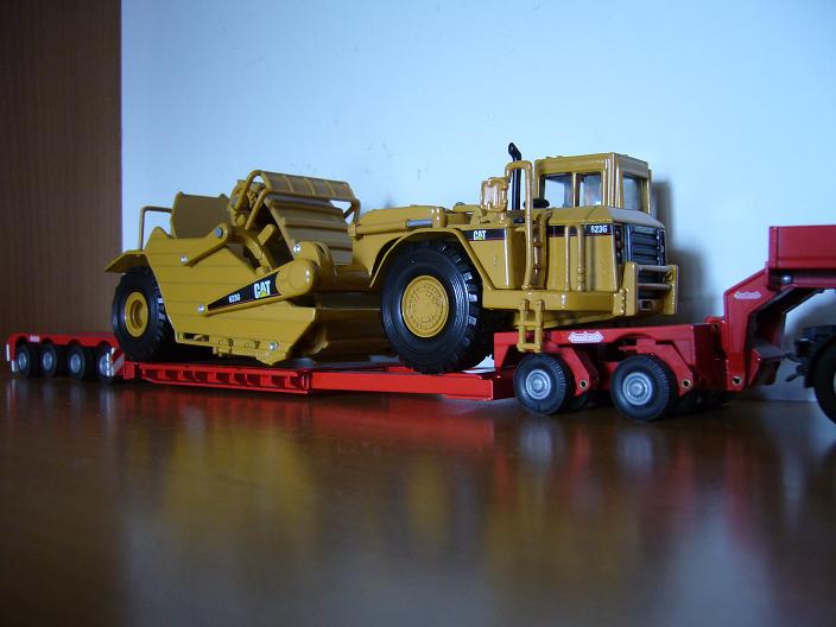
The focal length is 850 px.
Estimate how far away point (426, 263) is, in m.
0.297
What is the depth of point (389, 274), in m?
0.297
